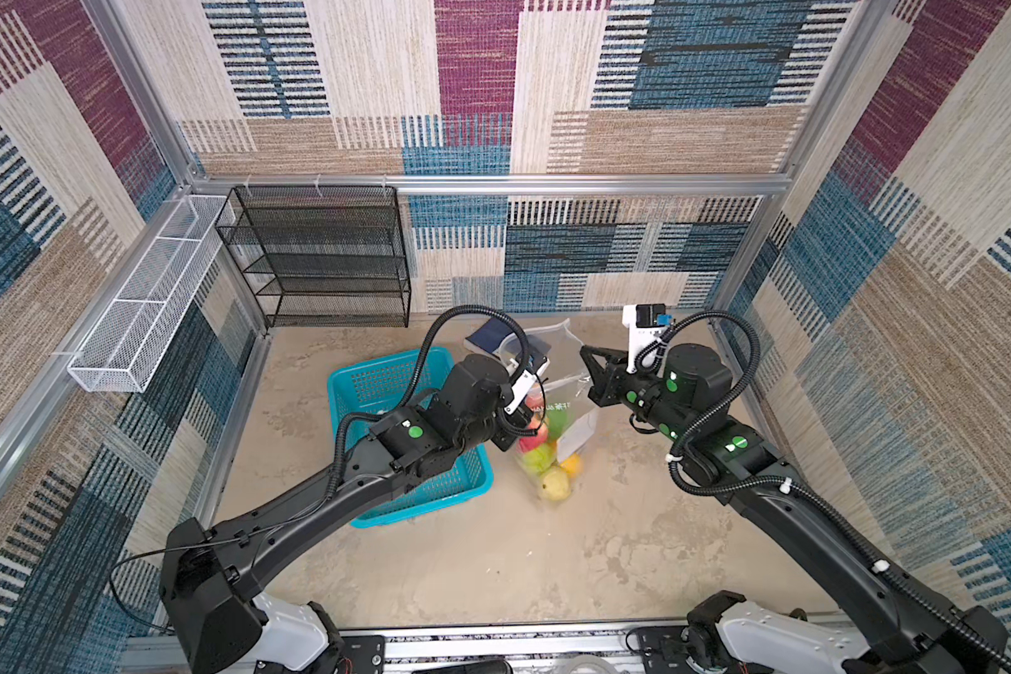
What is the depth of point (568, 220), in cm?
106.4
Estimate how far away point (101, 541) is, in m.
0.728
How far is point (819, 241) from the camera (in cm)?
89.2
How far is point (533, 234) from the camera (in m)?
1.089
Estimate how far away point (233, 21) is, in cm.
74.5
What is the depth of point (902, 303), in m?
0.725
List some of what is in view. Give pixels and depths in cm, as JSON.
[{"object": "black wire shelf rack", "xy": [336, 255], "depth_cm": 111.7}]
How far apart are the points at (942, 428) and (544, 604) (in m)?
0.639
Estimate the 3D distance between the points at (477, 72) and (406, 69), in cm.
12.0
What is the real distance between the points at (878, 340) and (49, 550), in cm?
126.9
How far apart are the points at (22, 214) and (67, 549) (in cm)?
45.6
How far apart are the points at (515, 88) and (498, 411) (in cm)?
58.5
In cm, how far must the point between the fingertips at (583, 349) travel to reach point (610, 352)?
7.2
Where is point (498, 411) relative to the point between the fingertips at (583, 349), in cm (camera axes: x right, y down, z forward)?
-13.5, 8.5, -9.7
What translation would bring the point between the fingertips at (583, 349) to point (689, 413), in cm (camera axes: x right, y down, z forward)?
8.1, 7.9, -17.8
